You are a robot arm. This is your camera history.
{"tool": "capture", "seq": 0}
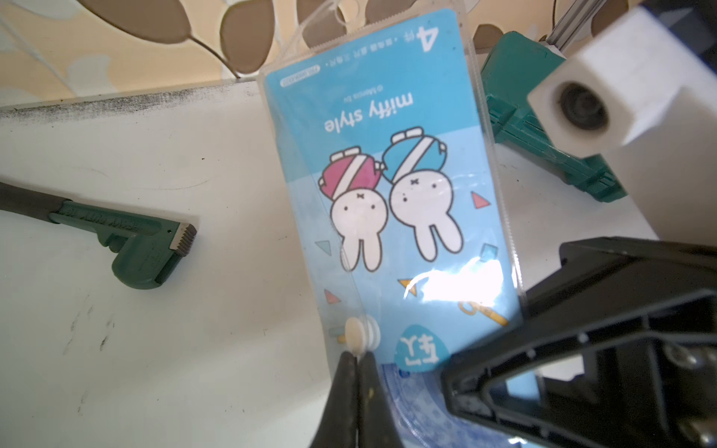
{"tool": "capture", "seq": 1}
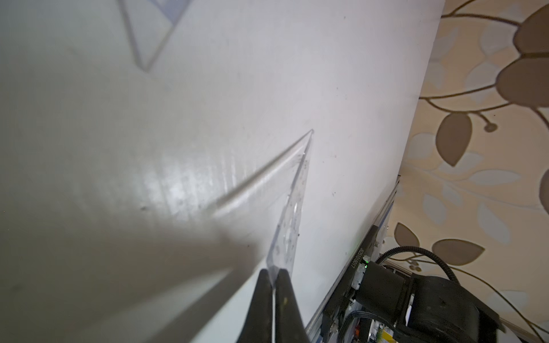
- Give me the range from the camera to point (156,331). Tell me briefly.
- Roughly 65 mm from the viewpoint.
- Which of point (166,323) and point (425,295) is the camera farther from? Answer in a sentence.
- Point (425,295) is further away.
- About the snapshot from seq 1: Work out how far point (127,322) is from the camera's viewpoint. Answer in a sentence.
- It's 56 mm away.
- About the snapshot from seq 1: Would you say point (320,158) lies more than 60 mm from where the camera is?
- Yes.
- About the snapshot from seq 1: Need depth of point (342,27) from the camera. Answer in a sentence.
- Point (342,27) sits about 100 mm away.
